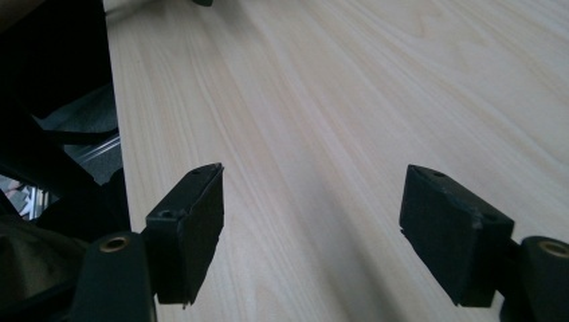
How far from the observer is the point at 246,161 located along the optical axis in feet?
0.63

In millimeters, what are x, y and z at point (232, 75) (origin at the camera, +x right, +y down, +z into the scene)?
(-42, -69, 237)

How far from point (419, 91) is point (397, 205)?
0.08 metres

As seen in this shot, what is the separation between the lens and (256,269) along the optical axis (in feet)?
0.52

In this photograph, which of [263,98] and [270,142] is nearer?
[270,142]

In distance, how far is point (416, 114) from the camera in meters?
0.17

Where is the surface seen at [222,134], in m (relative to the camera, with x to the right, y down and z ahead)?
(-0.045, -0.019, 0.210)

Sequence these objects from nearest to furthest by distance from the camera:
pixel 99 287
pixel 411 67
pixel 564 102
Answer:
pixel 99 287 → pixel 564 102 → pixel 411 67

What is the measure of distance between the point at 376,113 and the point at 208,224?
134mm

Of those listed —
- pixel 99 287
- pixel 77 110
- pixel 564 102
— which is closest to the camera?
pixel 99 287

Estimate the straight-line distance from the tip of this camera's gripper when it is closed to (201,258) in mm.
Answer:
50

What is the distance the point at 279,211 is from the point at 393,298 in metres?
0.07

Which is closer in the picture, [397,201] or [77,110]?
[397,201]

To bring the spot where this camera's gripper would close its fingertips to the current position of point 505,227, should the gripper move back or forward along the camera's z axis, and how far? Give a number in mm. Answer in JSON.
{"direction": "back", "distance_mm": 48}

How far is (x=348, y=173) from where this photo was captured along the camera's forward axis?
16.8 centimetres

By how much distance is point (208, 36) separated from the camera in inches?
10.73

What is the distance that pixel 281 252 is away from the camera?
0.519ft

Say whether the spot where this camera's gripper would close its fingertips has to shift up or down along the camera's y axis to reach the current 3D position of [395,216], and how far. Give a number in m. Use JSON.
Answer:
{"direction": "down", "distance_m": 0.022}

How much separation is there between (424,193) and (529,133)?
0.351 feet

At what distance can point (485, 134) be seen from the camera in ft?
0.51

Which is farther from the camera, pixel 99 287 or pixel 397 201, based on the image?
pixel 397 201

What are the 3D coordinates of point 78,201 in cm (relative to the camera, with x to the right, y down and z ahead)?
(-23.5, 4.7, 33.1)

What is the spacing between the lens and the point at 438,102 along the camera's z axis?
0.566 feet

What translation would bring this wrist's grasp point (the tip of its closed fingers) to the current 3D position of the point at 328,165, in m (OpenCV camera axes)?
(0.017, -0.004, 0.062)

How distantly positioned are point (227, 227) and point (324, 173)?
0.216 ft

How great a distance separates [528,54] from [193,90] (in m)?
0.23

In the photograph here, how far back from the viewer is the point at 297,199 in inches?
6.71
